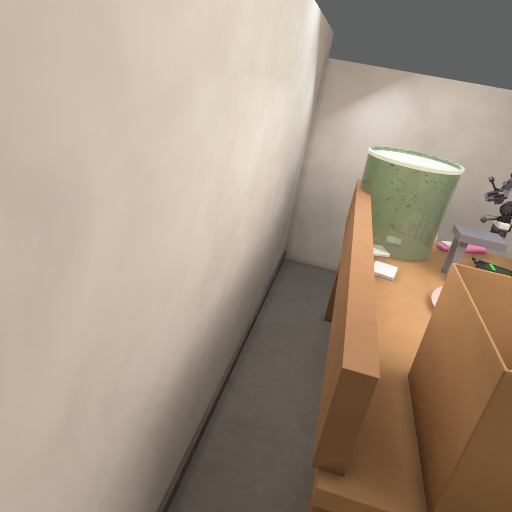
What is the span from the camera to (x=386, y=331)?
1.641 m

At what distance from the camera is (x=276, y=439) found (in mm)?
1992

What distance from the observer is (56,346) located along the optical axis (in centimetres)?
62.7

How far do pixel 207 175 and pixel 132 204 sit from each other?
407 mm

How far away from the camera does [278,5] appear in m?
1.424

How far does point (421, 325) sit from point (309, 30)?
5.139 feet

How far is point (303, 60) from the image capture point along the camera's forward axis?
7.351 ft

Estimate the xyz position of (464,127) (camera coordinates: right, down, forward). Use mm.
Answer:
(1565, -964, 3192)

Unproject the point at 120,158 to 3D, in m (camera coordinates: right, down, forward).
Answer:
(-0.214, -0.154, 0.673)

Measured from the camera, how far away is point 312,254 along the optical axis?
3846 mm

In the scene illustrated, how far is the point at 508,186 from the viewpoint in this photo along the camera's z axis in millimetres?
2517

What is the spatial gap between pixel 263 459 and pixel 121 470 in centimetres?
98.6

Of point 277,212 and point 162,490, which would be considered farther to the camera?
point 277,212

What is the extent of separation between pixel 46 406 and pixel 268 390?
5.769ft

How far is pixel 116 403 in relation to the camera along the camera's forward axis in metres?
0.905

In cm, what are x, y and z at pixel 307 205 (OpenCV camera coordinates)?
(44.7, -43.8, 369.1)

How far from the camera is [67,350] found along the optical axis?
660 mm

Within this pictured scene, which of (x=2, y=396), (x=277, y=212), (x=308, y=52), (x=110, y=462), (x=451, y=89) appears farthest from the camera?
(x=451, y=89)

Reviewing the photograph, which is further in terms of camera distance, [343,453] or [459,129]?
[459,129]

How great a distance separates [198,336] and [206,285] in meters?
0.197

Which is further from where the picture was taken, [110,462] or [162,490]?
[162,490]

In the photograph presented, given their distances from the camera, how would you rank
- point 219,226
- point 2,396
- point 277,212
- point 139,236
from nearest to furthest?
1. point 2,396
2. point 139,236
3. point 219,226
4. point 277,212

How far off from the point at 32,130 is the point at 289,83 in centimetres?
171.6
